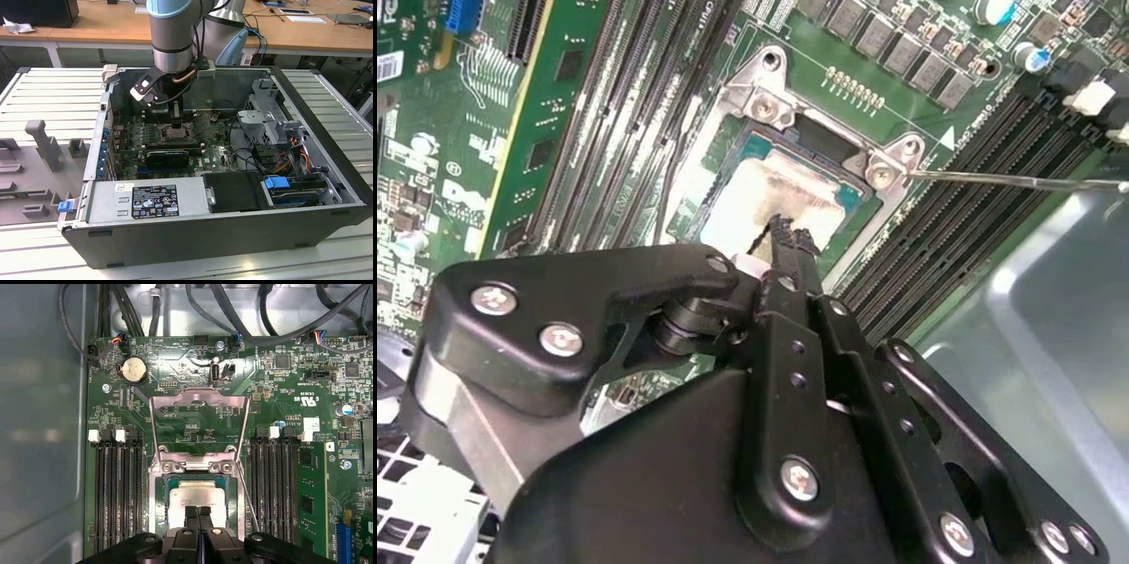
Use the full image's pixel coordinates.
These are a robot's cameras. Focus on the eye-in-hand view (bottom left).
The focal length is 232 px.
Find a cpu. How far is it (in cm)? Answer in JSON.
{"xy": [195, 489], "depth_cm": 17.7}
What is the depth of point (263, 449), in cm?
18.4
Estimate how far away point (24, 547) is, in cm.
12.2
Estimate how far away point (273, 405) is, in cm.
18.9
